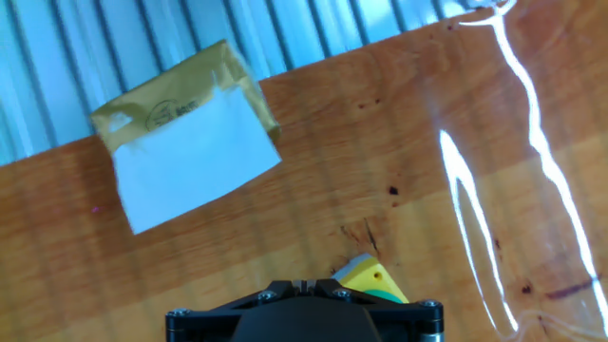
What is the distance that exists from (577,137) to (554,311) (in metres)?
0.178

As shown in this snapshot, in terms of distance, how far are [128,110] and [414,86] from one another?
270 mm

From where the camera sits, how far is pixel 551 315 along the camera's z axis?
0.434 m

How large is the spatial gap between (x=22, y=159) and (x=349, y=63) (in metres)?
0.331

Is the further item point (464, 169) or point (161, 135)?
point (464, 169)

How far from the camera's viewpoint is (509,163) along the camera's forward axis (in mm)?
435

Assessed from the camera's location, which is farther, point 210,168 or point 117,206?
point 117,206

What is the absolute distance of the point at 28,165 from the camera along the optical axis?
1.354 ft

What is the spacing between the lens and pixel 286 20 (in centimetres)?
43.1

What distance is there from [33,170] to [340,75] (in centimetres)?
31.1

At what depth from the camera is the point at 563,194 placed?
17.19 inches

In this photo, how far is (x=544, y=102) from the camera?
0.438 meters

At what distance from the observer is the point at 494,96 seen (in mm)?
436

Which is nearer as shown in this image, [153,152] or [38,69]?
[153,152]

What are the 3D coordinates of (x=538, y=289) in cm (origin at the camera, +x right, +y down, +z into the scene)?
(23.2, 11.3, 43.4)

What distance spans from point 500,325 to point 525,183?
144 mm

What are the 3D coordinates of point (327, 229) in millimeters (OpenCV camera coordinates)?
(19, 52, 426)

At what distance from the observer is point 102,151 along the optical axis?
0.417 metres

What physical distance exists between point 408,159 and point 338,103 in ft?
0.296

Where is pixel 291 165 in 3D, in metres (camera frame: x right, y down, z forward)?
(-0.017, -0.011, 0.426)

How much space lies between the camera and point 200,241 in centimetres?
41.9
